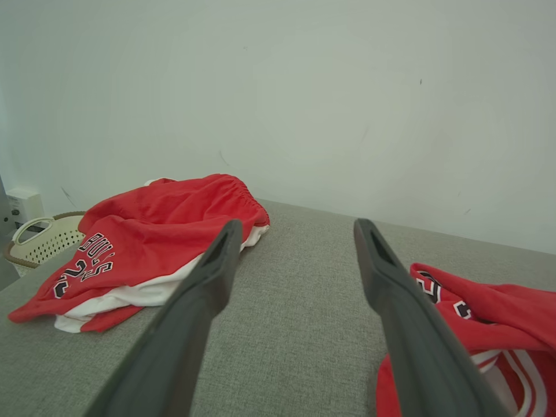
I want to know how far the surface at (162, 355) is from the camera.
6.3 centimeters.

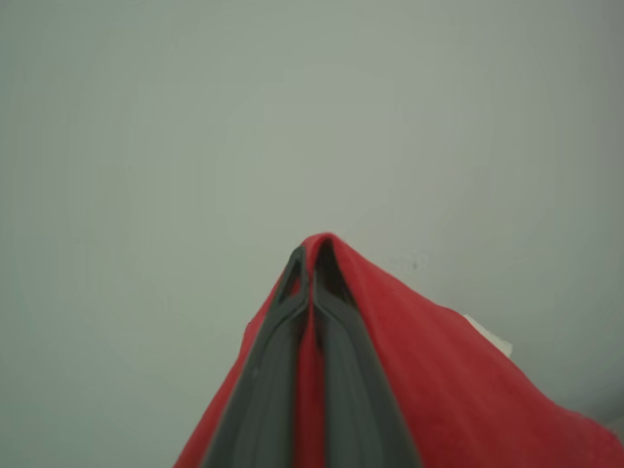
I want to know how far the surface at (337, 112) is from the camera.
41.2 centimeters.

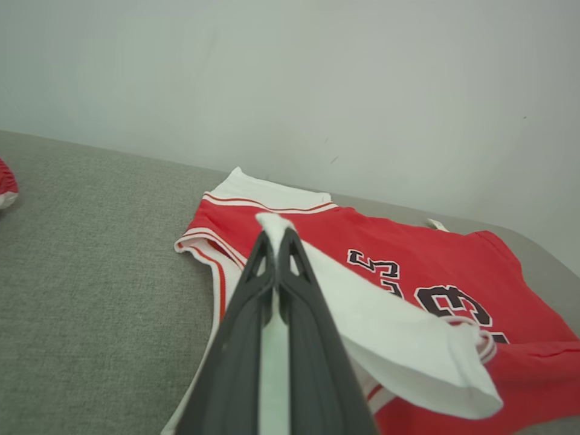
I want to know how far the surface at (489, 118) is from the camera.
60.1 centimeters.

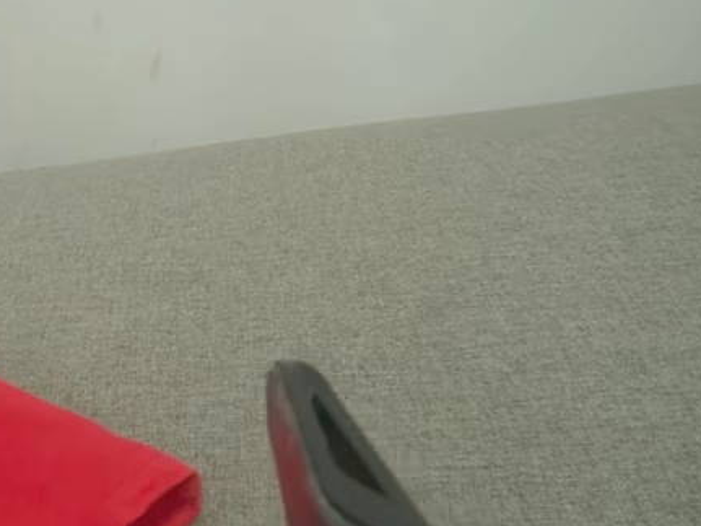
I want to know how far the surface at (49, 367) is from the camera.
23.9 centimeters.

